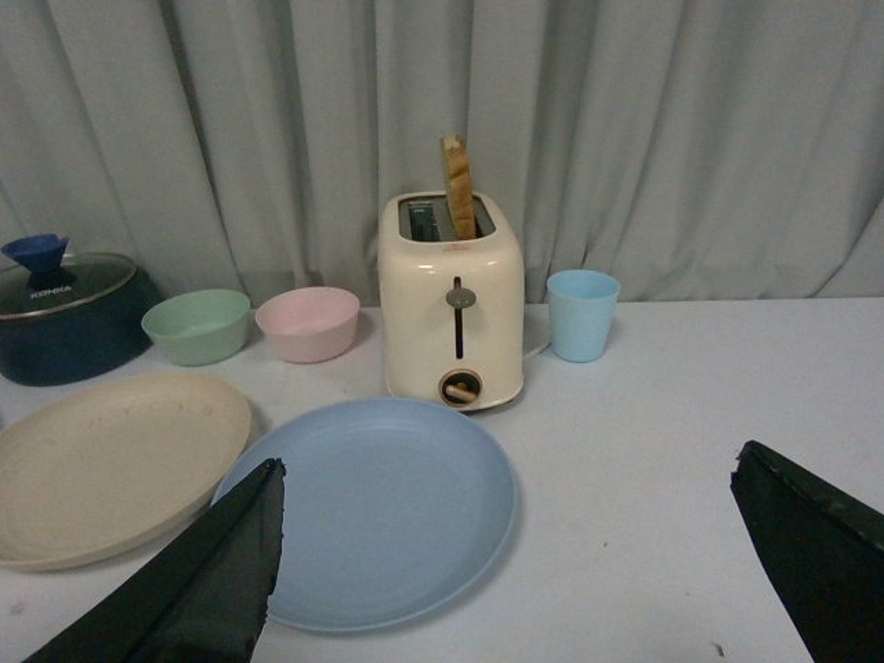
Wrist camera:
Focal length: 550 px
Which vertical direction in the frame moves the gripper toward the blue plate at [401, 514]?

Down

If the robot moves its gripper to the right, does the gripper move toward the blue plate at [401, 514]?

No

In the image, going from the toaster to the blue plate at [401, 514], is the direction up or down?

Down

